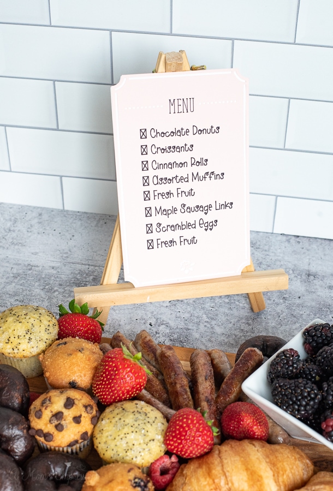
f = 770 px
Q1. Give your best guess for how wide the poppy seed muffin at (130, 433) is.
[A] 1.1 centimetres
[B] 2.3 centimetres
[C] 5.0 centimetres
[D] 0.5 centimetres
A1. C

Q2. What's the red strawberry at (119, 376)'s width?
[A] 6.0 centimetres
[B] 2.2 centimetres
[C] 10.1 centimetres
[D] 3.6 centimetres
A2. D

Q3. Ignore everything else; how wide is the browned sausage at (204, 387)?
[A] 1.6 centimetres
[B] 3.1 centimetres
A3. A

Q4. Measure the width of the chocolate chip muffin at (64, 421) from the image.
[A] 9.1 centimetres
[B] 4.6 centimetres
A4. B

